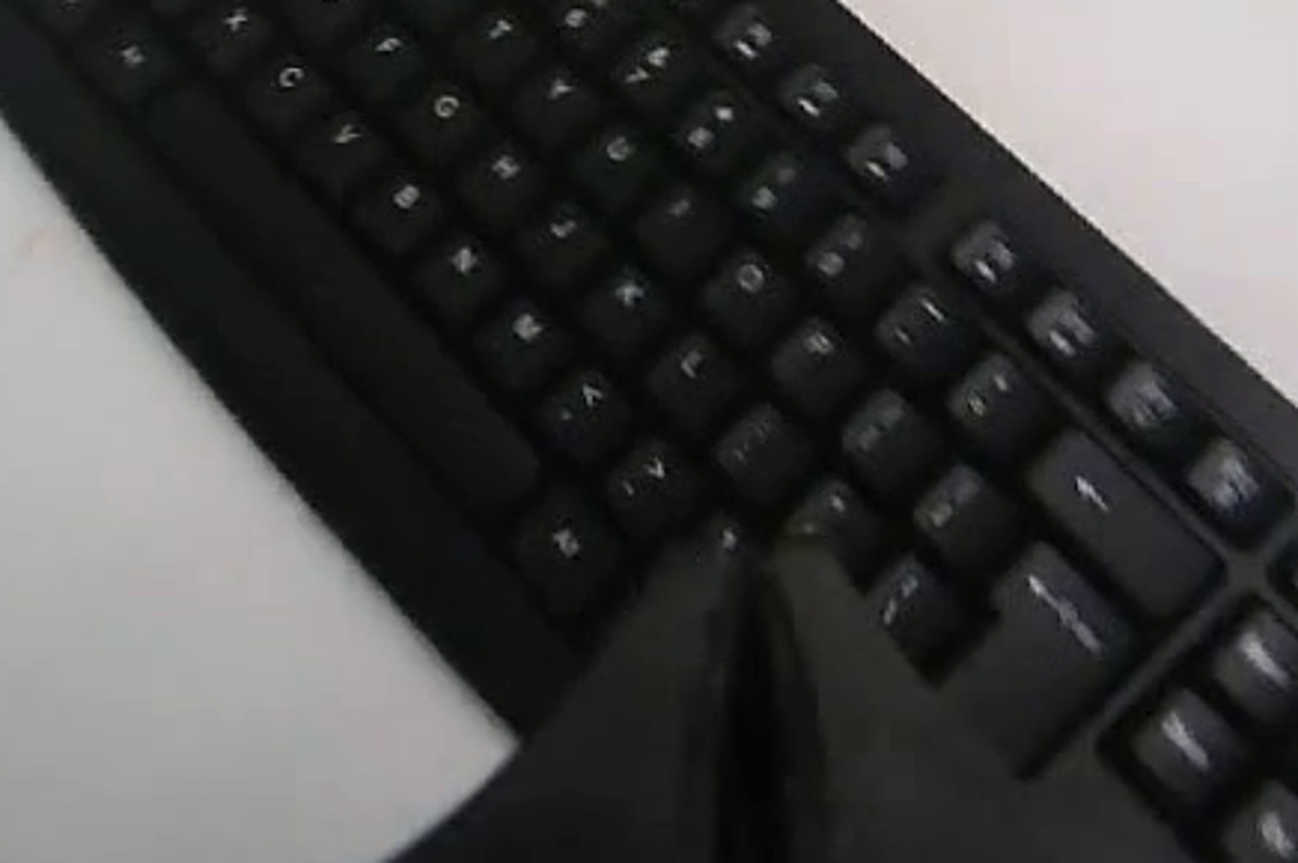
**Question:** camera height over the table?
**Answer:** 28.7 cm

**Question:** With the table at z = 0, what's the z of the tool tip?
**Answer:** 16.3 cm

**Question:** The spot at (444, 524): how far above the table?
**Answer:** 1.6 cm

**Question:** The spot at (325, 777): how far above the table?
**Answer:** 0.0 cm

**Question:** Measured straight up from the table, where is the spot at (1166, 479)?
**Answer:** 2.3 cm

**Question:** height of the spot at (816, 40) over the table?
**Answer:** 2.1 cm

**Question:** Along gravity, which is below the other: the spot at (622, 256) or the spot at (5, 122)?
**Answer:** the spot at (5, 122)

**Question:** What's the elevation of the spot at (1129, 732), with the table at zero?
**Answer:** 2.3 cm

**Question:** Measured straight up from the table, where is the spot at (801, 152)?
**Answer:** 2.1 cm

